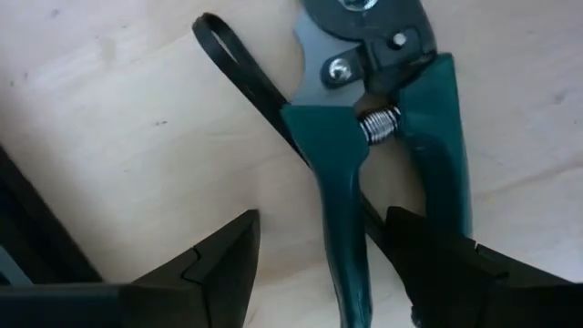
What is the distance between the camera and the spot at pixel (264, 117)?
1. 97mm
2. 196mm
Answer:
1
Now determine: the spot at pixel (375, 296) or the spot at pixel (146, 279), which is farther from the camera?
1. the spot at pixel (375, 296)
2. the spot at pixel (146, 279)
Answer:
1
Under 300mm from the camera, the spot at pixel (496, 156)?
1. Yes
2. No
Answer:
1
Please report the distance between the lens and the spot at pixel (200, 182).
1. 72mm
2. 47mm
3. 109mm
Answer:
3
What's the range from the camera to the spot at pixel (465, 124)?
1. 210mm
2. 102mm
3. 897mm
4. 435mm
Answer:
2
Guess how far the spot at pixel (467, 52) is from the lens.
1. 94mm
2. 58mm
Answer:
1
